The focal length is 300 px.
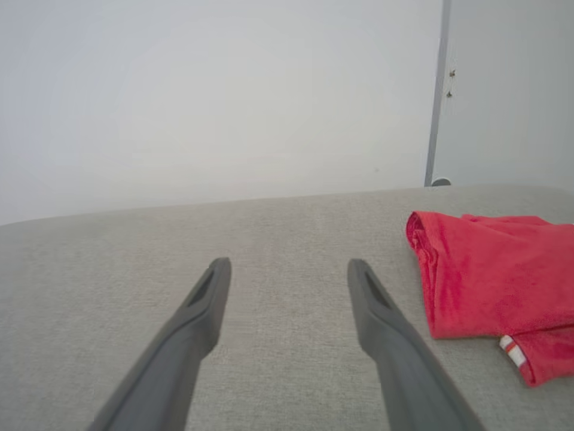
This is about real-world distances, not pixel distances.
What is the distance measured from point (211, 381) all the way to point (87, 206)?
737mm

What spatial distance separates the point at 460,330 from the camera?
200 mm

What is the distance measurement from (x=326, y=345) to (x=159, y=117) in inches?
23.11

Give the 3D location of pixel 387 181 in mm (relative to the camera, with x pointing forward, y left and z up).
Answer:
(655, -223, 75)

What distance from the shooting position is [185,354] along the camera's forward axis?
0.072 metres

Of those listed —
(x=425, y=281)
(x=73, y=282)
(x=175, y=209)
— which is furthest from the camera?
(x=175, y=209)

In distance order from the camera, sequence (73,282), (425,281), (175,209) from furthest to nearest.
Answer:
(175,209) > (73,282) > (425,281)

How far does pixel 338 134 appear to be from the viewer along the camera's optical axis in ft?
2.001

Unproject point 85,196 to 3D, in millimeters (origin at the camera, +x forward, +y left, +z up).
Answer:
(745, 522, 49)

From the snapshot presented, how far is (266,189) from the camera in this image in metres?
0.693

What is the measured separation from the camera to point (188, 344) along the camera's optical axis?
74 mm

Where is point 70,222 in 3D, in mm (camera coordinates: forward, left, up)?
(485, 365, -12)

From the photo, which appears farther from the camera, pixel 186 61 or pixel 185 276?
pixel 186 61

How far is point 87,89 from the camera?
599 mm

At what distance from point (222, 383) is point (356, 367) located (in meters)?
0.096

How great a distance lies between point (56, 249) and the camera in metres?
0.402

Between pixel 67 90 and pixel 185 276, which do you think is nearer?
pixel 185 276

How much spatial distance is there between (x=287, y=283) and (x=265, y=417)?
0.366ft

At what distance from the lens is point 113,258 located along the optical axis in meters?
0.356

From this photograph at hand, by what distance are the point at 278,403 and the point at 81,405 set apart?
150mm

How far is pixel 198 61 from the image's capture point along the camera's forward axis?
1.824 feet

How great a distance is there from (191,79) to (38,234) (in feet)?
1.265

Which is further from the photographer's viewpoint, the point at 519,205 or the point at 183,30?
the point at 183,30
